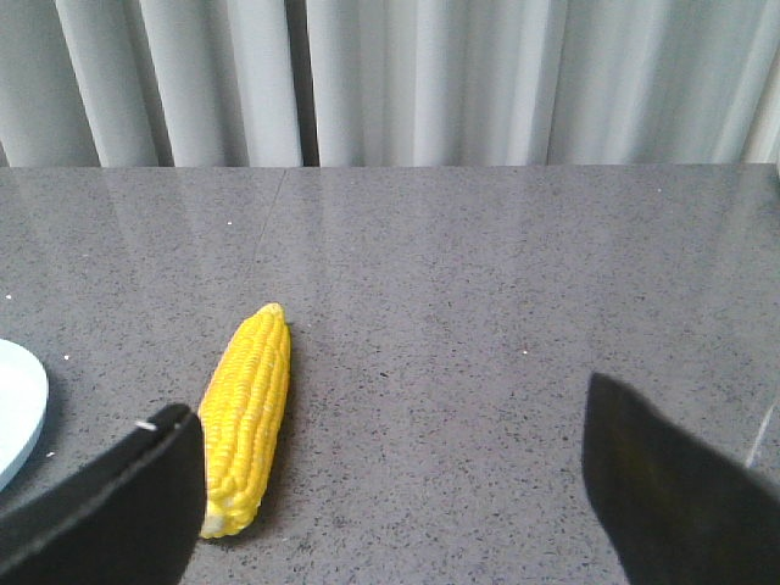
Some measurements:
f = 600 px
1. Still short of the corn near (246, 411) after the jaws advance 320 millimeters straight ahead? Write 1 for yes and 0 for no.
0
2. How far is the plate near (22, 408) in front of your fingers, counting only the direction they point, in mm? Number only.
234
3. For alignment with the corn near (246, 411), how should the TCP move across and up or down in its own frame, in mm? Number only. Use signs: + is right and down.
-82, 115
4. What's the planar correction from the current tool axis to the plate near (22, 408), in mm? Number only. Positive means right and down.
-237, 143
